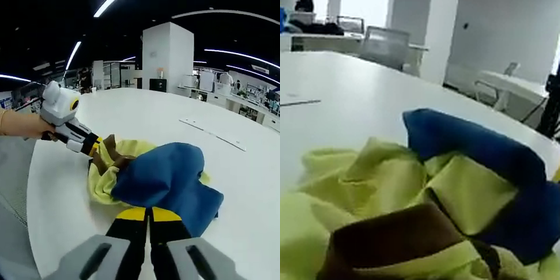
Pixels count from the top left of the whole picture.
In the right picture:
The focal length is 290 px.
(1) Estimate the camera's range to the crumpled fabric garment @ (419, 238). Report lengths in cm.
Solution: 10.9 cm
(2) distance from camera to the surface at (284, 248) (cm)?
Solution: 11.2 cm
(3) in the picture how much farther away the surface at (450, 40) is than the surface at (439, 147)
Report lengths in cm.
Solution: 452.4 cm
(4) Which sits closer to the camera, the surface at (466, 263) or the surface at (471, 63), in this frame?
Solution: the surface at (466, 263)
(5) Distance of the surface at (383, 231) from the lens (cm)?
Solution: 10.9 cm
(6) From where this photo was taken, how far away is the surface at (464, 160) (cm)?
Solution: 17.9 cm
